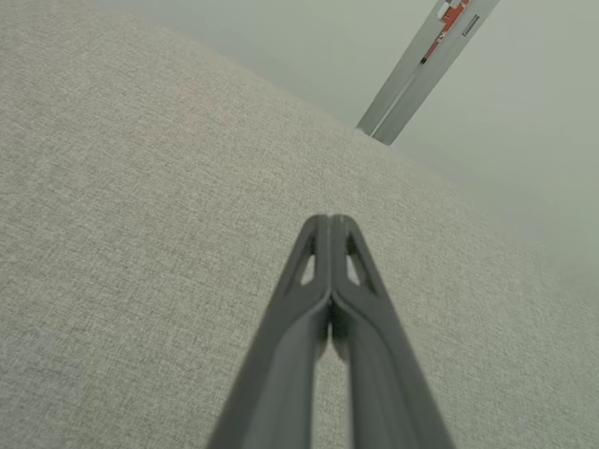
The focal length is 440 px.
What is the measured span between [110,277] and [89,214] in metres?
0.039

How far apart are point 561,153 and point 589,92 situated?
116 mm

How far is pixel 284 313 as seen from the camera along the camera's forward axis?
0.251 ft

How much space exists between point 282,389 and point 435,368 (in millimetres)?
220

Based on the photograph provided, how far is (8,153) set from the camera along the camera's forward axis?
23.1cm

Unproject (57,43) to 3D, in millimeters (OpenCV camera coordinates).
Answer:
(-179, -134, 320)

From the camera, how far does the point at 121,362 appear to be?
7.40 inches

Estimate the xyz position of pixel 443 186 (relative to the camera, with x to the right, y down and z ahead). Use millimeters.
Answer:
(152, -41, 459)

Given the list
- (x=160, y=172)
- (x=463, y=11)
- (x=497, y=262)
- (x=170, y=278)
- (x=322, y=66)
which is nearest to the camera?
(x=170, y=278)

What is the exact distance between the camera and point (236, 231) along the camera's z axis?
0.860 ft

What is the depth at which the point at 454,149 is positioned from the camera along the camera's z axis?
0.804 meters

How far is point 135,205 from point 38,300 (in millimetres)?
72

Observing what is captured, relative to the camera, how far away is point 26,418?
0.163 m

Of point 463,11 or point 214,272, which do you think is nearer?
point 214,272

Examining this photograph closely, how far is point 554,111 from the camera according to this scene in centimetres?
73.5

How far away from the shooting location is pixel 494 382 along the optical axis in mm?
274

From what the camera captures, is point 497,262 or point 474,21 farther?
point 474,21

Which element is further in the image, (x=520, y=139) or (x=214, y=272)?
(x=520, y=139)

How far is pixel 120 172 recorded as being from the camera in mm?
255

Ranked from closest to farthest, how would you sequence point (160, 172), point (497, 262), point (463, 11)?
point (160, 172) < point (497, 262) < point (463, 11)

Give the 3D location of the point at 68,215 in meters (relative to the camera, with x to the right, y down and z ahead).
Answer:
(-0.115, -0.005, 0.221)

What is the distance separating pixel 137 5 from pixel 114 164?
0.591 metres

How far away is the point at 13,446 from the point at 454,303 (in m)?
0.261
